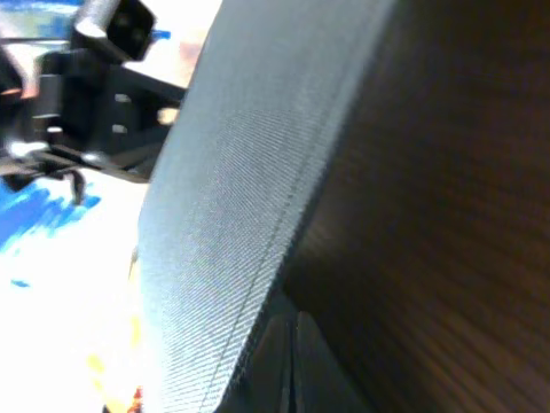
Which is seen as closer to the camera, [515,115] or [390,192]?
[515,115]

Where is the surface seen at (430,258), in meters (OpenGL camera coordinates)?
(0.057, -0.019, -0.135)

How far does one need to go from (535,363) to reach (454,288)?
3.2cm

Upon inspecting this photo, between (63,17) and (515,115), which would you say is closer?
(515,115)

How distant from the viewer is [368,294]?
0.161 m

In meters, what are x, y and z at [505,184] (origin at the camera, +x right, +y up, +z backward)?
(0.073, 0.007, -0.114)

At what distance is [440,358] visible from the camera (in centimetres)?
12.4

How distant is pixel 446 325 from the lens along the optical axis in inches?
4.90

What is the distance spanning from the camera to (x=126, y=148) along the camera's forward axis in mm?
237

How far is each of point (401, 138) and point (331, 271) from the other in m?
0.073

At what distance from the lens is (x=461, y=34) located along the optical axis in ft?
0.457

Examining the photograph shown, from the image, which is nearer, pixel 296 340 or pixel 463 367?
pixel 296 340

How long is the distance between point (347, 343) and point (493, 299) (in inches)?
2.88

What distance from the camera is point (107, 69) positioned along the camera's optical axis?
0.246 m

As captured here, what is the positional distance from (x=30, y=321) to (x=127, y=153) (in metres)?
1.264

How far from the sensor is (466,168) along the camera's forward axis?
0.418 ft

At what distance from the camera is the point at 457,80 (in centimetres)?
13.7

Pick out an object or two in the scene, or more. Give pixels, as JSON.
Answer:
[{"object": "lid", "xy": [257, 172]}]
